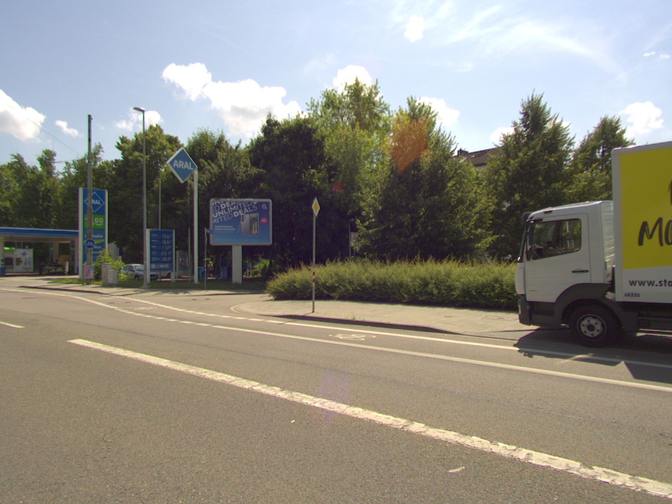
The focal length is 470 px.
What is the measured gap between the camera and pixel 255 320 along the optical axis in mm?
12785

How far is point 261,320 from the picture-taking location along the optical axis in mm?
12807

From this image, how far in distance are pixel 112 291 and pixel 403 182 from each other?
17.3 metres

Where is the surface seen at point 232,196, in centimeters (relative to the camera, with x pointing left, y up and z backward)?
(689, 356, -3113)

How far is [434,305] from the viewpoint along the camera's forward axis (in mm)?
14993

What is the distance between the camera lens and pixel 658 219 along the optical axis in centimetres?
786

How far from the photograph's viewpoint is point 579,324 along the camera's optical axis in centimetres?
884

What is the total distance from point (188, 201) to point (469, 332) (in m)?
29.1

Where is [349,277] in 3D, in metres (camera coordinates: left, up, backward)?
(-0.49, -0.91, -17.30)

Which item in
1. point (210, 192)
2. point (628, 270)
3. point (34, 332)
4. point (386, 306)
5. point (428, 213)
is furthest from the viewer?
point (210, 192)

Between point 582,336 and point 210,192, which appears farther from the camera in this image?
point 210,192

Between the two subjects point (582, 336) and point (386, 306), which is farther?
point (386, 306)

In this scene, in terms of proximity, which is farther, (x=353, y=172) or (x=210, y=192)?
(x=353, y=172)

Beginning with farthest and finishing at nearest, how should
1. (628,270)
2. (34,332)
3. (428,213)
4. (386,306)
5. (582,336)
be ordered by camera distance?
(428,213)
(386,306)
(34,332)
(582,336)
(628,270)

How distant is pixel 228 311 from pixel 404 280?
239 inches

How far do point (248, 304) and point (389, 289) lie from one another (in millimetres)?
6643

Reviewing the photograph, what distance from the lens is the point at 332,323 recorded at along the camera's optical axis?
12259mm

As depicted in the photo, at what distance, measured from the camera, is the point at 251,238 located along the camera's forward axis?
29.5 metres

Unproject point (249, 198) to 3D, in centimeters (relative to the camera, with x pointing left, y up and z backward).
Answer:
(578, 345, -3115)

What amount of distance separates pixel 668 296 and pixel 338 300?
10941 millimetres

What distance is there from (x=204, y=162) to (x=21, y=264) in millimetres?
62118

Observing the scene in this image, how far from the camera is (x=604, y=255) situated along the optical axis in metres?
8.48

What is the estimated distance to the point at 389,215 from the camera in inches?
833
